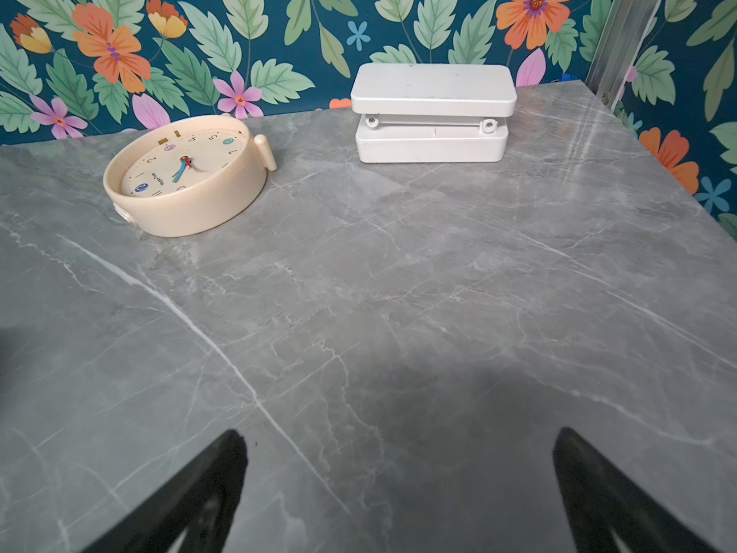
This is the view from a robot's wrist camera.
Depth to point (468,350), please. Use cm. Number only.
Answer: 18.0
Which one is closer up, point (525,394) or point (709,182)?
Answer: point (525,394)
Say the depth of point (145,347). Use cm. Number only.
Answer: 21.6
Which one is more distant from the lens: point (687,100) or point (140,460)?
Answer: point (687,100)
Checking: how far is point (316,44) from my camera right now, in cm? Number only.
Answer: 34.3
